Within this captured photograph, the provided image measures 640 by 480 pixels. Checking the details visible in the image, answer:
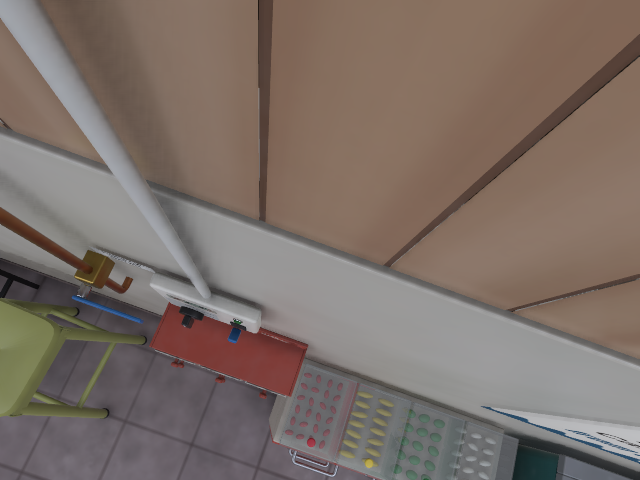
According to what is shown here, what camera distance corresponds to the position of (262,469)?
1.884 metres

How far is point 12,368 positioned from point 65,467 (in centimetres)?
84.0

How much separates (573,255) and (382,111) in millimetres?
132

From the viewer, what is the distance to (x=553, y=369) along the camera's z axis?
440mm

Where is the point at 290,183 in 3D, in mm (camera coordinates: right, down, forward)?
(-17, -33, 260)

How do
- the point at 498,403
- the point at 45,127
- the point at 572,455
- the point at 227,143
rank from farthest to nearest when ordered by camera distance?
the point at 572,455, the point at 498,403, the point at 45,127, the point at 227,143

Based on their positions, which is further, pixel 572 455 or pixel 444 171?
pixel 572 455

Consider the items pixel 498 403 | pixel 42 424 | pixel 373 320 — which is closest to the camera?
pixel 373 320

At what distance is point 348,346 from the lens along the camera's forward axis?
799 millimetres

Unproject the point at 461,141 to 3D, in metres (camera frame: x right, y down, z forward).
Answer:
(0.054, -0.038, 0.173)

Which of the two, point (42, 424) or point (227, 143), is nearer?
point (227, 143)

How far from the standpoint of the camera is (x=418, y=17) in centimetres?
12.8

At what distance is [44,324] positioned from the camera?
4.087 feet

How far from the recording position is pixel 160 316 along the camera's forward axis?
193.6cm

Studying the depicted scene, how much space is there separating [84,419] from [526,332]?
1995 millimetres

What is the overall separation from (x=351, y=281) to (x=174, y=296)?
1.266 ft

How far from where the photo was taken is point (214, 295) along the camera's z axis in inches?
26.22

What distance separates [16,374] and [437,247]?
1327 millimetres

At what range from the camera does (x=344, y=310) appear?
51.1 cm

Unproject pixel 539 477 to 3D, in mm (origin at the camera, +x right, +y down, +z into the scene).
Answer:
(616, 667, 1264)

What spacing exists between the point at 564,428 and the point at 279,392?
22.50 inches

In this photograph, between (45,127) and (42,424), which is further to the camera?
(42,424)

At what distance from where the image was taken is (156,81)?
8.10 inches
